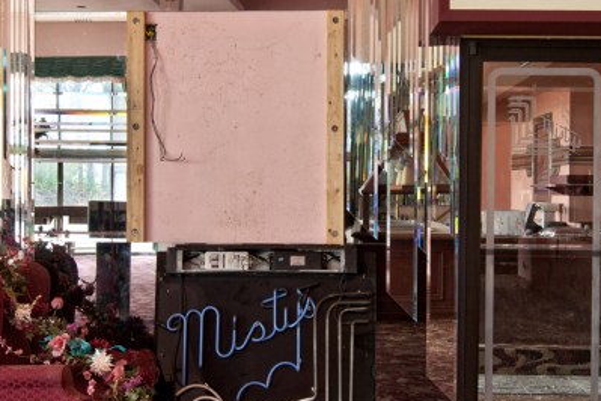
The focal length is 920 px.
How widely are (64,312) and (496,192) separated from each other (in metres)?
2.39

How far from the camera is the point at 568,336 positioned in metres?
4.97

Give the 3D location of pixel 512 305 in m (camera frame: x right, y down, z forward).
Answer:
(1.15, 0.56, 4.96)

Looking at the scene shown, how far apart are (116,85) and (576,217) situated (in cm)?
257

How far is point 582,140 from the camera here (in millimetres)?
4735

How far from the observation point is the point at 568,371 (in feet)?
16.0

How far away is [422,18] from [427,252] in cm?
125

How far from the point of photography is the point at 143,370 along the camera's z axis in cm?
464

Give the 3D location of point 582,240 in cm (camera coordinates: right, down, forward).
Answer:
(152, 21, 491)

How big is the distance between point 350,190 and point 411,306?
69cm

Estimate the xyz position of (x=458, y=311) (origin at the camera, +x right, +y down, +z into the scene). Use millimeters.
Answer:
(836, 580, 4866)

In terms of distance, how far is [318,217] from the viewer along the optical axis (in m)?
4.91

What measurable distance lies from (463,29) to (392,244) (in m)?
1.19

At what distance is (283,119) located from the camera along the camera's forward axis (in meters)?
4.90

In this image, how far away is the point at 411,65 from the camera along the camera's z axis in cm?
485

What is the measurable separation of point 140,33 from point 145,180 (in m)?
0.78

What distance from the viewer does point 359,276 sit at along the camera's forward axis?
4.86m

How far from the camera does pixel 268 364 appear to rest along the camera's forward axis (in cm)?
487
